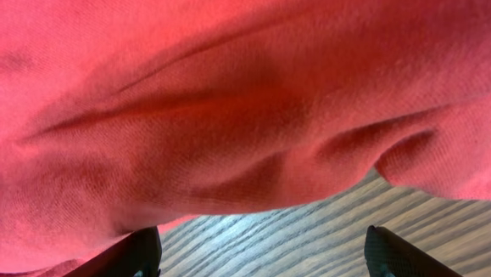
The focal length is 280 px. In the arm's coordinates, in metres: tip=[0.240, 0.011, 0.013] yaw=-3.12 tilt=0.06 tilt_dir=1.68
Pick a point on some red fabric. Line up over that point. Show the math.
Red fabric: pixel (204, 99)
Spot straight below the gripper: (268, 214)
Offset right in the image ≈ -0.021 m
Offset up in the image ≈ 0.041 m
Image right, in the arm's axes = (cos(yaw), sin(yaw)) = (cos(-3.12), sin(-3.12)) = (-1.000, -0.022)
Image up, in the arm's axes = (-sin(yaw), cos(yaw)) = (0.022, -1.000)
Move = offset right × image right + offset up × image up = -0.021 × (-1.000, -0.022) + 0.041 × (0.022, -1.000) = (0.022, -0.041) m
New position = tip + move = (0.240, 0.011) + (0.022, -0.041) = (0.262, -0.030) m
Length of the move = √(0.022² + (-0.041)²) = 0.047 m
Already lined up (within 0.02 m)? 0.047 ≥ 0.02, so no
